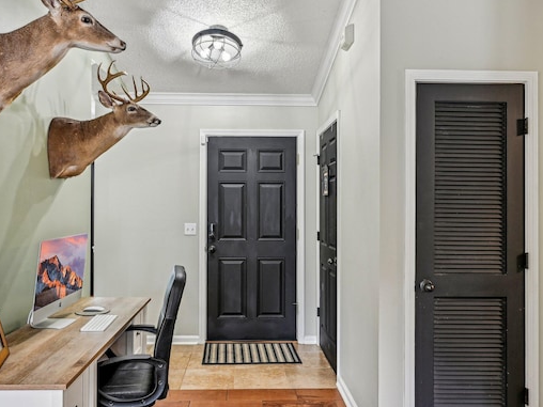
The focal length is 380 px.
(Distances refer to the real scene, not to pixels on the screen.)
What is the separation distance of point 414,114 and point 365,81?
398mm

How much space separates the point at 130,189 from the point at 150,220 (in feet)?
1.20

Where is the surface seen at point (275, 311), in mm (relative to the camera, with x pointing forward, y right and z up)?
(3897, 34, -1103)

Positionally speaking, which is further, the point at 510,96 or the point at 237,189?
the point at 237,189

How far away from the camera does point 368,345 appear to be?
2.17 m

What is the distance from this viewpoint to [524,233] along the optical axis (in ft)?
6.82

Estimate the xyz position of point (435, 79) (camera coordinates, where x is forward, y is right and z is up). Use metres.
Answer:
(2.03, 0.84, 0.64)

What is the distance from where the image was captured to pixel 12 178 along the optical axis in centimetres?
183

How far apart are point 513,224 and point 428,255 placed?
1.59ft

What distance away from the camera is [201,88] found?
370 cm

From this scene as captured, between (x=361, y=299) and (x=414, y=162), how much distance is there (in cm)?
85

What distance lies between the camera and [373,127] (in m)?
2.09

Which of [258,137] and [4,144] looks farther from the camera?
[258,137]

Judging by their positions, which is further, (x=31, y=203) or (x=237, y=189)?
(x=237, y=189)

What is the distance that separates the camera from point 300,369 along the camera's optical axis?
10.6 ft

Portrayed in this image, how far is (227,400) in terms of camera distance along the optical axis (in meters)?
2.66

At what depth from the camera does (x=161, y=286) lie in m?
3.77

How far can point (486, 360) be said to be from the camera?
6.72 feet

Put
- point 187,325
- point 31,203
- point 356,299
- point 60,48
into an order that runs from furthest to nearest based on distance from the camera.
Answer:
point 187,325 > point 356,299 > point 31,203 > point 60,48

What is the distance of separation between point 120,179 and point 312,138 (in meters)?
1.98

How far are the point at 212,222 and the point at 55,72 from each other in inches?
77.4

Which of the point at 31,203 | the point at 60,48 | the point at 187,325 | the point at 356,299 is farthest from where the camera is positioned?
the point at 187,325

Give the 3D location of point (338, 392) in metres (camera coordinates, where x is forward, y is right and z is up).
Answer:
(2.81, 0.48, -1.38)
